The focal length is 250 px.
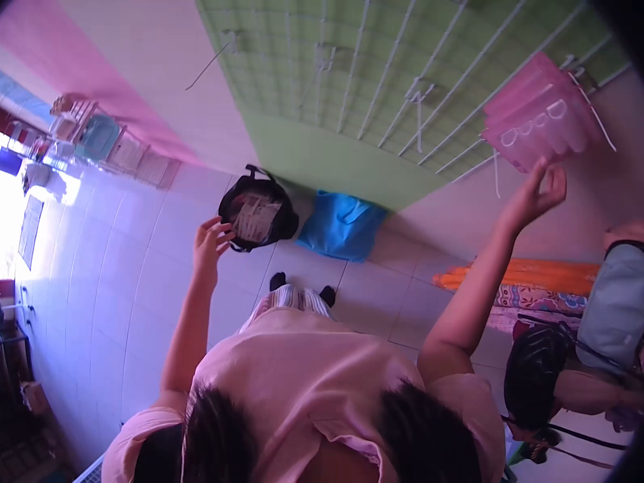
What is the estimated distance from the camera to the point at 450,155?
20.60 inches

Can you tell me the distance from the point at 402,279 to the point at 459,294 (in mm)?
1046

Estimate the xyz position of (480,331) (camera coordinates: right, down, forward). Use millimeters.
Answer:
(258, 139, 320)

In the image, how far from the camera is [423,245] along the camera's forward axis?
1276mm

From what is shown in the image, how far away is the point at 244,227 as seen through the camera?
1.210 meters

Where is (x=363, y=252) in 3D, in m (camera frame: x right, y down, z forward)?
(0.221, 0.059, 1.300)

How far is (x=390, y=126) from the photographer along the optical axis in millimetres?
514

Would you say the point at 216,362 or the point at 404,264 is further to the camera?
the point at 404,264

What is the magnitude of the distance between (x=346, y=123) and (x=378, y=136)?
8.6cm

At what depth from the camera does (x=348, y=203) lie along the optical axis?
44.04 inches

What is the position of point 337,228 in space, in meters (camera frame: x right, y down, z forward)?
(0.075, -0.063, 1.190)

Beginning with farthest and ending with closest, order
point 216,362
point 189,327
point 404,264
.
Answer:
1. point 404,264
2. point 189,327
3. point 216,362

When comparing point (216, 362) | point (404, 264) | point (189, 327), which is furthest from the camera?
point (404, 264)

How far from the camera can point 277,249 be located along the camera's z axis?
1.336m

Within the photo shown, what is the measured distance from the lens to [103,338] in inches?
46.13

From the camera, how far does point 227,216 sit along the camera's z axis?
4.022ft

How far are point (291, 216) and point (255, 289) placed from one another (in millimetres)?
436

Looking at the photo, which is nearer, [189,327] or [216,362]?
[216,362]

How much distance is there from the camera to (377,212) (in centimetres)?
110.7

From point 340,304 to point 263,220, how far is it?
0.597 meters

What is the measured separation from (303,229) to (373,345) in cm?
110.7

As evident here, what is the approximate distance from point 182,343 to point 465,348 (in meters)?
0.470
